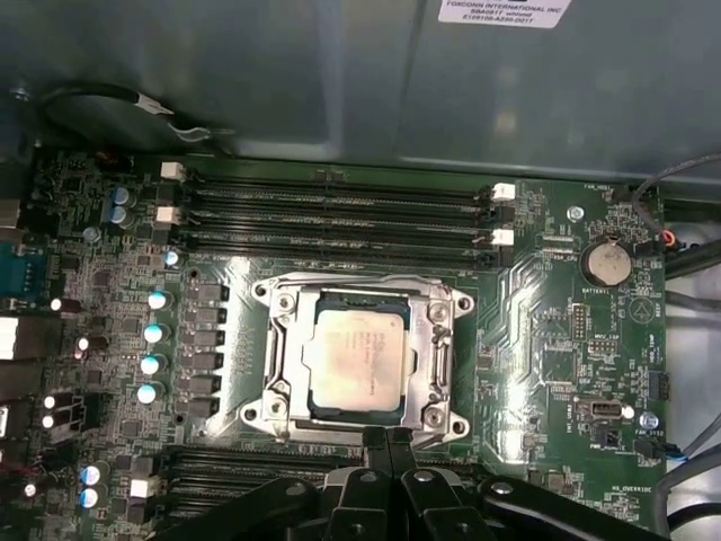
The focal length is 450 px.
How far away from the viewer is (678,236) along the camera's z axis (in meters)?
0.226

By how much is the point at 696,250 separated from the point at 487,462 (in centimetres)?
14.8

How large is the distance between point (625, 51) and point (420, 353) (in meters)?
0.131

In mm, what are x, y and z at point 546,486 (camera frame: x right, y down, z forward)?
(85, 95, 200)

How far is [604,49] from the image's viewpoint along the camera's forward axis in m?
0.120

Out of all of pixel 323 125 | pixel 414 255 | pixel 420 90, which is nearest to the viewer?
pixel 420 90

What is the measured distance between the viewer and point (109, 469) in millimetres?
197

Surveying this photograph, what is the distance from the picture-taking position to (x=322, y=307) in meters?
0.202

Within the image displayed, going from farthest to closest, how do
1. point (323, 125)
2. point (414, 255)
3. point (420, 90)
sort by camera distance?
point (414, 255)
point (323, 125)
point (420, 90)

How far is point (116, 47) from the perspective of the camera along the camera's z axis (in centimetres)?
13.8

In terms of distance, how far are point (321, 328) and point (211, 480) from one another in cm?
8.2

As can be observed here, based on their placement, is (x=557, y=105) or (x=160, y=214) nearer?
(x=557, y=105)

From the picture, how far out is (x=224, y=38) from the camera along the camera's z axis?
0.130m

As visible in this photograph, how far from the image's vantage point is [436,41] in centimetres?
12.2

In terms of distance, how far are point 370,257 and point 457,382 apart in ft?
0.229

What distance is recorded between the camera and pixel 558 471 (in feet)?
0.657

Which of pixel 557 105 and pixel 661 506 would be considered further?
pixel 661 506

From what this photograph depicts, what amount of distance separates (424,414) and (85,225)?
0.179m

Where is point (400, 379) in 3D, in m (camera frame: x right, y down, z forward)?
(0.019, 0.045, 0.196)

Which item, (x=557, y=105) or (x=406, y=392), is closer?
(x=557, y=105)

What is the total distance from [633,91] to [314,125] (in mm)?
114

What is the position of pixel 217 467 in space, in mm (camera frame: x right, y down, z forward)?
(-62, 84, 196)

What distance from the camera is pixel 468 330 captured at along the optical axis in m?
0.206
